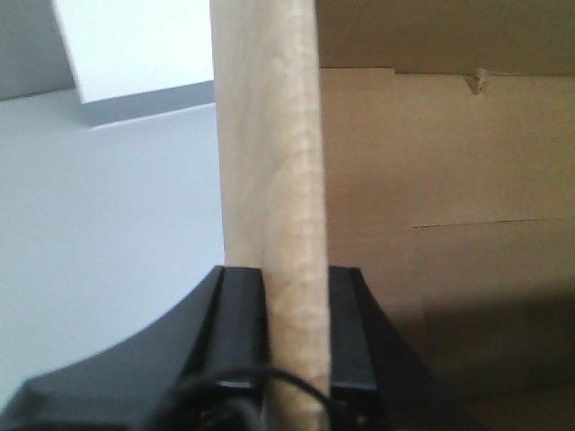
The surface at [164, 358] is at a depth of 6.9 centimeters.
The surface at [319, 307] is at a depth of 8.1 centimeters.
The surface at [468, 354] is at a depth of 33.2 centimeters.
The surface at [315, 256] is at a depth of 8.4 centimeters.
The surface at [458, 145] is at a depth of 35.4 centimeters.
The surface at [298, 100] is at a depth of 8.9 centimeters.
